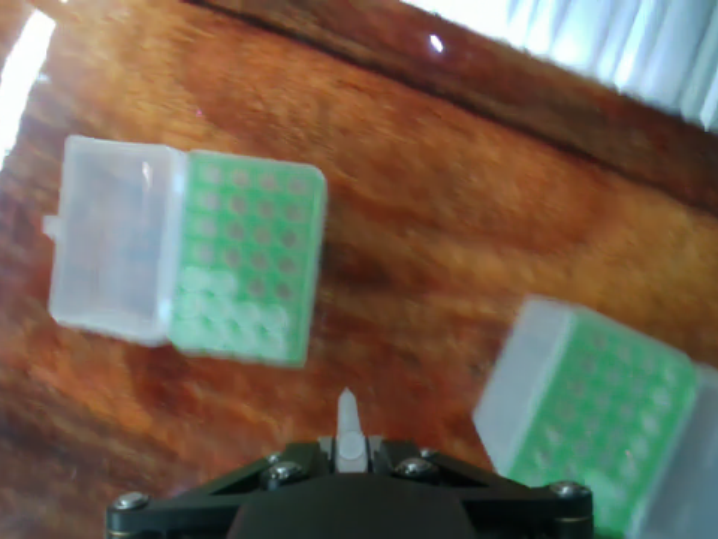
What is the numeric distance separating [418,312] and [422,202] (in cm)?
9.3

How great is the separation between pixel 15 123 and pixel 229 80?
0.584 ft

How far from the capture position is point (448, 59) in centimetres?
56.1

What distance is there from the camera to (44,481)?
0.577 m

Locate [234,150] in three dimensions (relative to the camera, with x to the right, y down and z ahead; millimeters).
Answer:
(-104, -99, 561)

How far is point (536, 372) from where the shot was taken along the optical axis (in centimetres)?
48.1

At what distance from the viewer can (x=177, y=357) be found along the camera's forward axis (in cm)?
57.3

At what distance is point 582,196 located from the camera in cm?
57.2

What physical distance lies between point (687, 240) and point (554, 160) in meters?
0.133

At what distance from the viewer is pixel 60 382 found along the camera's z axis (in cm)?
57.2

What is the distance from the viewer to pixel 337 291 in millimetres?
573

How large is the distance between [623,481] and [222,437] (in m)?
0.318

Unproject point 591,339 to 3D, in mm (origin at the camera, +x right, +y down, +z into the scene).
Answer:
(154, 46, 448)

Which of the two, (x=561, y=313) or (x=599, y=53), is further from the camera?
(x=599, y=53)

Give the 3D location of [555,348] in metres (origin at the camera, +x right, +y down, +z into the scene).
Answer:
(0.135, 0.054, 0.465)

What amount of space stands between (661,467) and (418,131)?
0.312 metres

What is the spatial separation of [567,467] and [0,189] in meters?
0.489

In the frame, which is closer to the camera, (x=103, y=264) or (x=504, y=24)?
(x=103, y=264)

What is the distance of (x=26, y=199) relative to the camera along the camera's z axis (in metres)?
0.561

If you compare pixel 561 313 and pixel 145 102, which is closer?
pixel 561 313

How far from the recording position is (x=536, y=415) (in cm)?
45.3
